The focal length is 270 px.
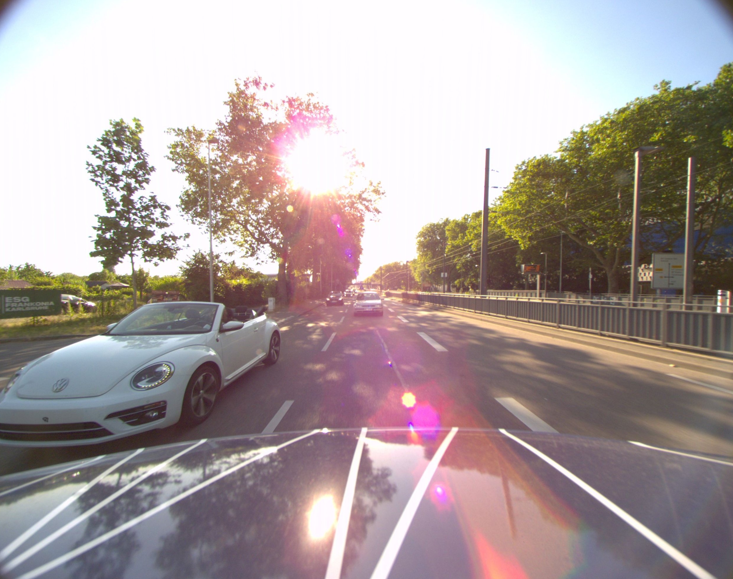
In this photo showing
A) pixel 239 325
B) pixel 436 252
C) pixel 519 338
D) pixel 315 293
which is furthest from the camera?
pixel 436 252

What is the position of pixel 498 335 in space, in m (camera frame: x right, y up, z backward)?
(4.58, -1.60, -9.30)

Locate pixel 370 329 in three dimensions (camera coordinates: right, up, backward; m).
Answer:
(0.17, -1.65, -11.09)

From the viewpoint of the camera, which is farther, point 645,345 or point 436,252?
point 436,252

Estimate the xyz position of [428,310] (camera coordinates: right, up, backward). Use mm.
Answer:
(4607, -1549, -19984)

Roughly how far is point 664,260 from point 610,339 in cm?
2705

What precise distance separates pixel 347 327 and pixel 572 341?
7.77 meters

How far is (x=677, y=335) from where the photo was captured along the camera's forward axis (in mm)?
5475

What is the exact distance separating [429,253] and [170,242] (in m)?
67.9

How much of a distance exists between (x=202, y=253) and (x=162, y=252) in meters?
8.81

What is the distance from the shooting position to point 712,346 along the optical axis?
4910 millimetres

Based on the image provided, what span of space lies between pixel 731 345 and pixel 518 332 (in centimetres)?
498

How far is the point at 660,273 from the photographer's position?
79.2 feet

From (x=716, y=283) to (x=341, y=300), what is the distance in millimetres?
42623

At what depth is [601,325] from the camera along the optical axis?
279 inches

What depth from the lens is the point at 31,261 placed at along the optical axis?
58.1 metres

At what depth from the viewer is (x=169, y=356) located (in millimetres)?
3126

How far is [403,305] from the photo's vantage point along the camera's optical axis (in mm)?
25057

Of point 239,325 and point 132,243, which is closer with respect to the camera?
point 239,325

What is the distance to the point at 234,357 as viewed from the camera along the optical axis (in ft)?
13.1

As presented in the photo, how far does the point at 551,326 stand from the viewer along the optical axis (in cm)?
877

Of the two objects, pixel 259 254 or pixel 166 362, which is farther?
pixel 259 254

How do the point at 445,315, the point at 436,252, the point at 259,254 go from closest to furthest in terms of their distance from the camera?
the point at 445,315
the point at 259,254
the point at 436,252
